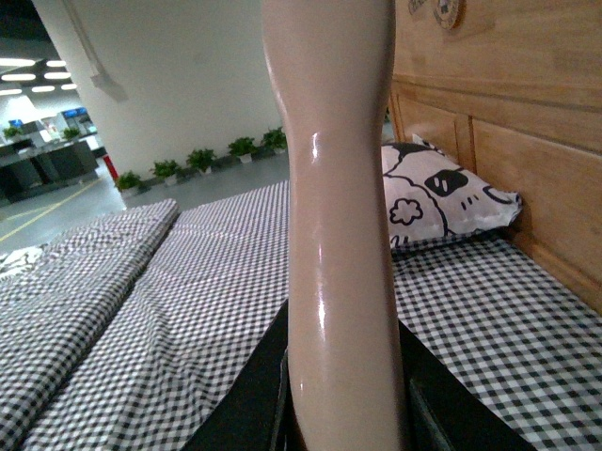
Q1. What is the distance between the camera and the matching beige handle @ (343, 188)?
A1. approximately 0.087 m

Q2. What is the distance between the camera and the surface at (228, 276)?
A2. approximately 1.021 m

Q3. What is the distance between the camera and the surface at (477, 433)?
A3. approximately 0.064 m

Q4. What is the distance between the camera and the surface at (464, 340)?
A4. approximately 0.580 m

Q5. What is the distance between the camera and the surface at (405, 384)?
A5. approximately 0.078 m

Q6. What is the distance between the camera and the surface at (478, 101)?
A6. approximately 0.766 m

